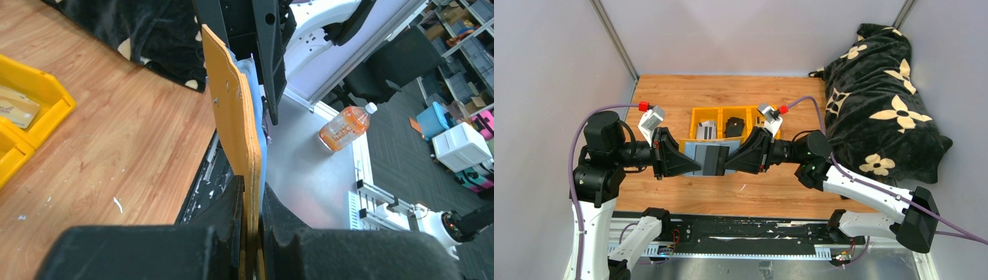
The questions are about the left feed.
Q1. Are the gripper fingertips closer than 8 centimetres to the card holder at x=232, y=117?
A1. Yes.

